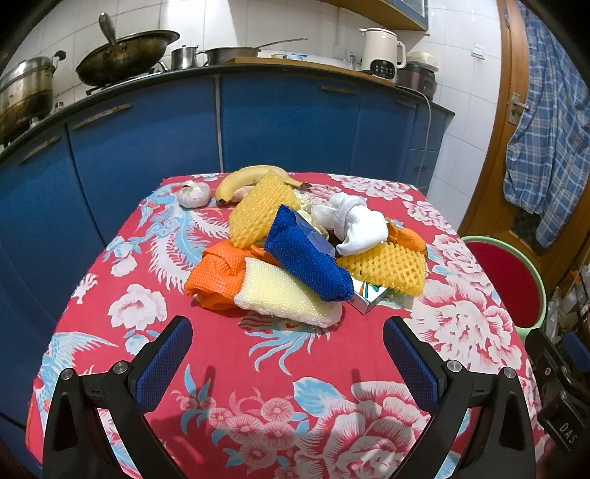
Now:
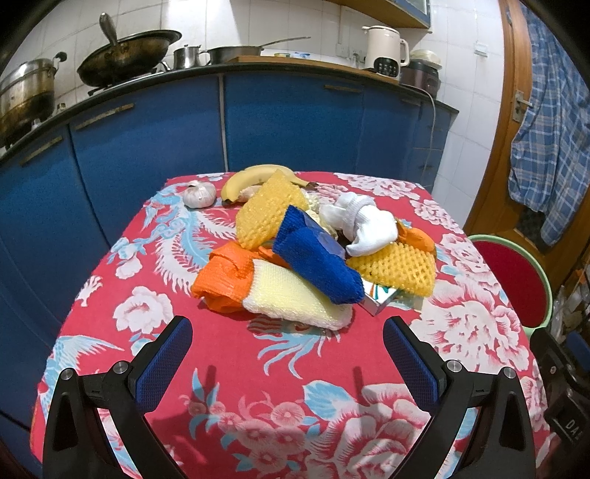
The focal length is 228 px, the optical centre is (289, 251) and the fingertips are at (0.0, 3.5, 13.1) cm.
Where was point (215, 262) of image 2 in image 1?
[208, 260]
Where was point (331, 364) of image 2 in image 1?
[321, 361]
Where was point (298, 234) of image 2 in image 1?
[289, 233]
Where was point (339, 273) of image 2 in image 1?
[328, 271]
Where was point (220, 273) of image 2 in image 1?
[212, 271]
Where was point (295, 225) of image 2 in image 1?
[286, 224]
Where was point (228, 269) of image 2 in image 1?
[220, 267]
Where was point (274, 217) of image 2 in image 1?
[266, 216]
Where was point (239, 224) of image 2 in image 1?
[232, 224]
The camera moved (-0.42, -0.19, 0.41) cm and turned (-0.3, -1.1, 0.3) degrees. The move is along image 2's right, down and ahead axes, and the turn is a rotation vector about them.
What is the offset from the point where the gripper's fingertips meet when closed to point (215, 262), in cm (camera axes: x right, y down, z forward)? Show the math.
Same point in image 1: (208, 260)
Lens distortion: small
With the camera's turn undone = (208, 260) rotated by (0.3, 1.1, -0.3) degrees = (213, 259)
Disparity in y = 259 - 262 = -3 px, too small to triangulate
Depth ≈ 19.0 cm
Right of the camera ≈ -6.4 cm
Down from the camera ≈ 0.9 cm
Offset = (right, down, depth) - fingertips = (-6.4, 0.9, 19.0) - (0.0, 3.5, 13.1) = (-6.4, -2.6, 5.9) cm
Between the fingers? no
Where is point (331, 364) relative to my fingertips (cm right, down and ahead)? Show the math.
Same point in image 1: (321, 361)
Lens distortion: too large to triangulate
Depth ≈ 16.0 cm
Right of the camera ≈ 3.2 cm
Down from the camera ≈ 8.8 cm
Offset = (right, down, depth) - fingertips = (3.2, 8.8, 16.0) - (0.0, 3.5, 13.1) = (3.2, 5.3, 2.9) cm
Between the fingers? no
